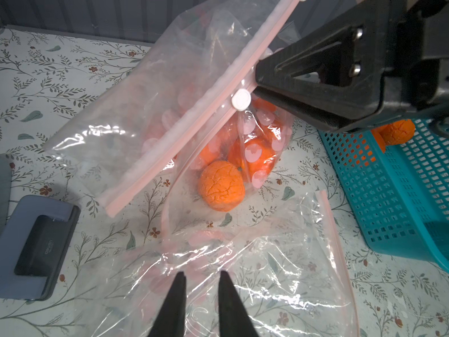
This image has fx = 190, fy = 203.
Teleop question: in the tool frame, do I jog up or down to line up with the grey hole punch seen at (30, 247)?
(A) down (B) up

(A)

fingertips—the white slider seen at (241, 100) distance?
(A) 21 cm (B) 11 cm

(B)

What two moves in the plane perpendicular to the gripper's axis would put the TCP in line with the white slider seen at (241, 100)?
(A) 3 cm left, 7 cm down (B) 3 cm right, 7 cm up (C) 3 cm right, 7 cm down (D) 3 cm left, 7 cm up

(B)

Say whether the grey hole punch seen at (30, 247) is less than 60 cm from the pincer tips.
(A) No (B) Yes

(B)

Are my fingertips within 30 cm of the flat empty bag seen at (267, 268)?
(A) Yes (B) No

(A)

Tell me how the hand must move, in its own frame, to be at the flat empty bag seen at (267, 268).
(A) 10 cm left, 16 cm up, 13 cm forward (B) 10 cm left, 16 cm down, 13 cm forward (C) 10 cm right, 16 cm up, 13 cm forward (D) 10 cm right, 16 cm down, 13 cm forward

(D)

